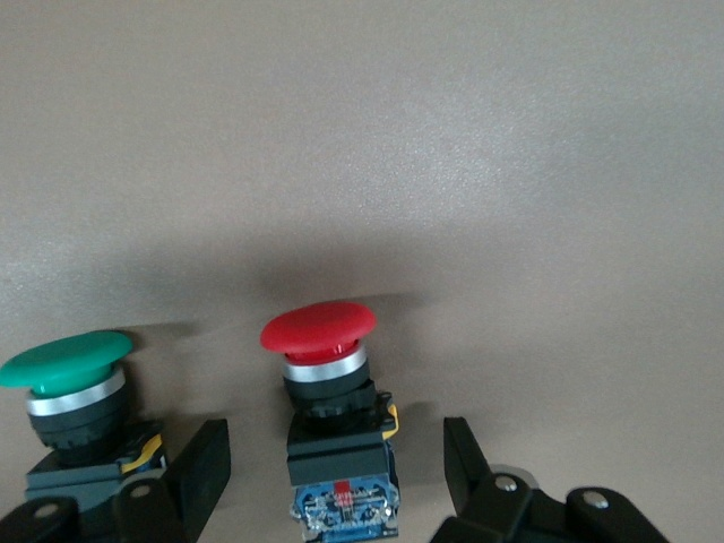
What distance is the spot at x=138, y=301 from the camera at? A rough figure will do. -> Its depth is about 17 centimetres.
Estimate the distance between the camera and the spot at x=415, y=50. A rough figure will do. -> Close to 15 centimetres.
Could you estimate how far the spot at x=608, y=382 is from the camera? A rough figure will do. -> Roughly 17 centimetres.
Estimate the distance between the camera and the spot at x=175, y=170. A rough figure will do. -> Approximately 16 centimetres.
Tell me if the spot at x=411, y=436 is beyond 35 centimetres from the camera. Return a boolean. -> False
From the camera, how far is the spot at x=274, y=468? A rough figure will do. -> Its depth is about 18 centimetres.
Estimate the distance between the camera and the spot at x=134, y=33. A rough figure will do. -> Close to 15 centimetres.
